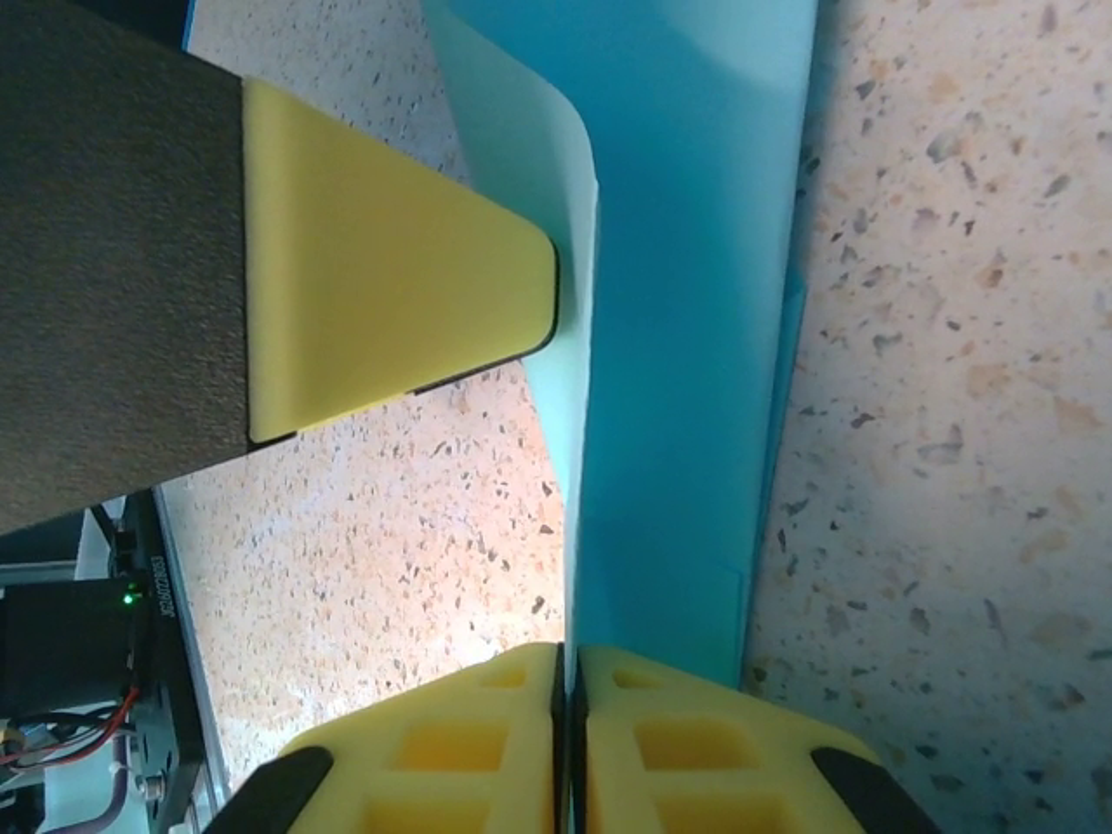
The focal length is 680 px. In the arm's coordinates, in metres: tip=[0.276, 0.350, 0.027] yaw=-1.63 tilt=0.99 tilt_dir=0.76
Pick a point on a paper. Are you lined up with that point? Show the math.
Paper: pixel (697, 348)
Spot straight below the gripper: (640, 661)
Error right in the picture ~ 0.013 m
Error up in the picture ~ 0.045 m
Picture right, in the arm's axes = (cos(yaw), sin(yaw)) = (cos(-1.63), sin(-1.63)) = (-0.059, -0.998)
Picture up, in the arm's axes = (-sin(yaw), cos(yaw)) = (0.998, -0.059)
Move = error right * picture right + error up * picture up = 0.013 * (-0.059, -0.998) + 0.045 * (0.998, -0.059) = (0.044, -0.016) m
Goal = tip + move = (0.276, 0.350) + (0.044, -0.016) = (0.320, 0.334) m
Distance to move = sqrt(0.044**2 + (-0.016)**2) = 0.047 m
Lined up (within 0.02 m)? 0.047 >= 0.02, so no
